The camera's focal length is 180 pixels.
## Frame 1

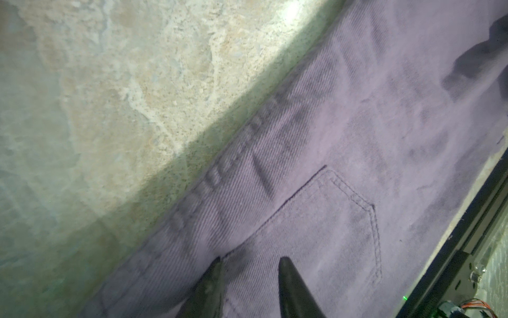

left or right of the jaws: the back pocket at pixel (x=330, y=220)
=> Right
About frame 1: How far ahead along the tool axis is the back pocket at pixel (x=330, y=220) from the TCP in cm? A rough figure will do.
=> ~3cm
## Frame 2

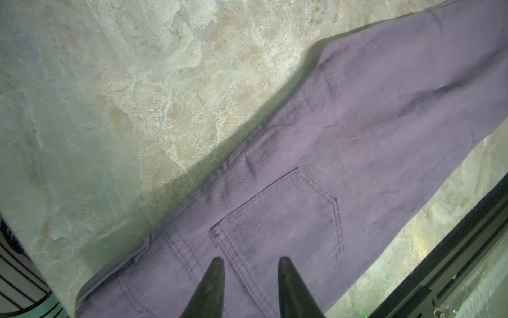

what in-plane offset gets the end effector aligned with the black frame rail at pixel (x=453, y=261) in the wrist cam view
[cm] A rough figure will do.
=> Right 32cm; down 17cm
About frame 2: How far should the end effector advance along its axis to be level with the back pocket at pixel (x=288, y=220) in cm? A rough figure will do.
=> ~9cm
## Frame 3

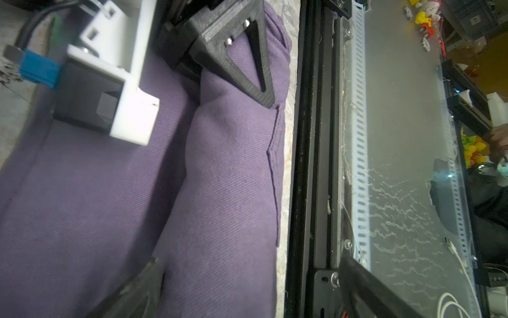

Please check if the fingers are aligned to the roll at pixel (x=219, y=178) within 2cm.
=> No
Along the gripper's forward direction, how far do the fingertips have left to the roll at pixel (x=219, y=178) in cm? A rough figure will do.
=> ~4cm
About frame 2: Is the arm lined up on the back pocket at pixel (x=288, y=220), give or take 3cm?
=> No
